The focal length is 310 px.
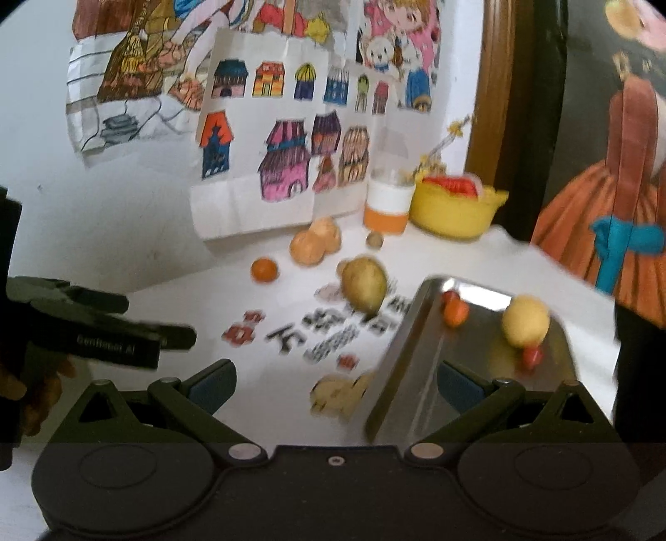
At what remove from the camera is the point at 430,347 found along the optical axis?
0.302 metres

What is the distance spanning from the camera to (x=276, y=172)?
39.0 cm

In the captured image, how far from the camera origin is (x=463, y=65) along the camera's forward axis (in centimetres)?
54.5

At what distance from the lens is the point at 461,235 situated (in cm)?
54.8

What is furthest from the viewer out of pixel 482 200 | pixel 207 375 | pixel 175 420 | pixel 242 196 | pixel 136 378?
pixel 482 200

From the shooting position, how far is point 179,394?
7.6cm

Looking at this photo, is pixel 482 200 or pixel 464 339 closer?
pixel 464 339

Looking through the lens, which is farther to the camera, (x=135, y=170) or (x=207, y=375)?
(x=135, y=170)

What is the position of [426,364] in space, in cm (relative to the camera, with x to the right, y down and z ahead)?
(8.5, 7.3, 28.0)

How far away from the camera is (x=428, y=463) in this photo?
0.051 metres

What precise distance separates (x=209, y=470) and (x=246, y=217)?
0.372 meters

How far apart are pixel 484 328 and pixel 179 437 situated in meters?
0.351

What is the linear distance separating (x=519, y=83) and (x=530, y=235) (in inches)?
17.24

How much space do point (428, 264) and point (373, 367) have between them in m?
0.245

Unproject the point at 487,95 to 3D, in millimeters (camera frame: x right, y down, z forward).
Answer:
(338, -429, 540)

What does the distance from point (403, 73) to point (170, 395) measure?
606 mm

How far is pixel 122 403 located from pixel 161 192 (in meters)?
0.307

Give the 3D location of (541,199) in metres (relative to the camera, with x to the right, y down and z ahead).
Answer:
(0.581, -0.249, 0.717)

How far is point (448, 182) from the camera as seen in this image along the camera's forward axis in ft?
1.771

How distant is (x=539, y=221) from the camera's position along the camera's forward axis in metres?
0.745

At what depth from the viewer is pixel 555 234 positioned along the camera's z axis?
721 mm

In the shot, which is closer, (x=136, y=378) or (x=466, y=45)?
(x=136, y=378)

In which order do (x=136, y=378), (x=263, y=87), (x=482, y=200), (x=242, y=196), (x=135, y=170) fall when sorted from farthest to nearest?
(x=482, y=200)
(x=242, y=196)
(x=263, y=87)
(x=135, y=170)
(x=136, y=378)
